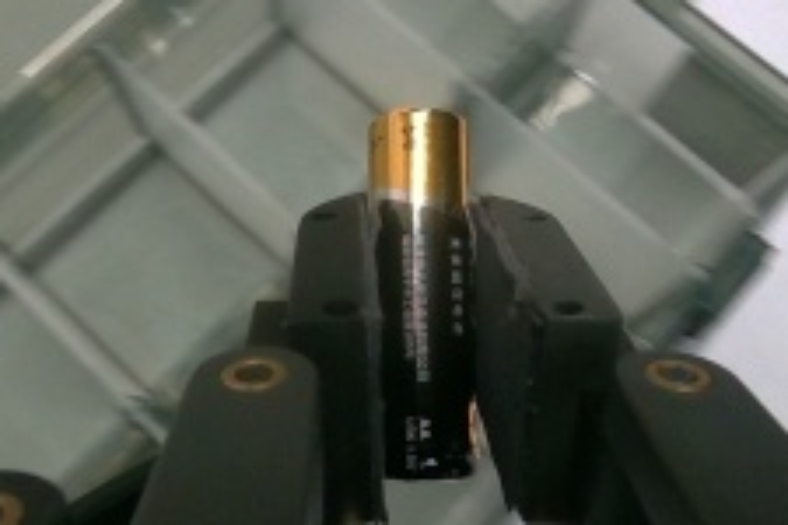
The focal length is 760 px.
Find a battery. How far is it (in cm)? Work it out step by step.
Location: (418, 138)
Edges: (415, 109), (431, 476)
Span in the image = √((431 - 415)² + (476 - 109)²) = 367 px
Physical span ≈ 5.3 cm
Depth = focal length · physical span / span in the image = 760 · 5.3 / 367 = 11.0 cm
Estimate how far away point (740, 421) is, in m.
0.072
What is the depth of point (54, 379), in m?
0.185
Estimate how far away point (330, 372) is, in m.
0.085
